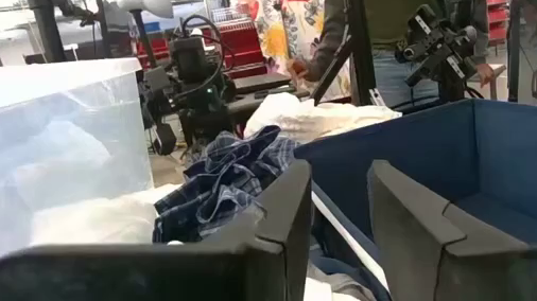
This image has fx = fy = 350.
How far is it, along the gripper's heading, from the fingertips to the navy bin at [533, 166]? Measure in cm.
24.6 cm

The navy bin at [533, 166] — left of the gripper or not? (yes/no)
no

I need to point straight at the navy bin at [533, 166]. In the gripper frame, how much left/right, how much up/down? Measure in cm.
right 24.3 cm, down 13.3 cm

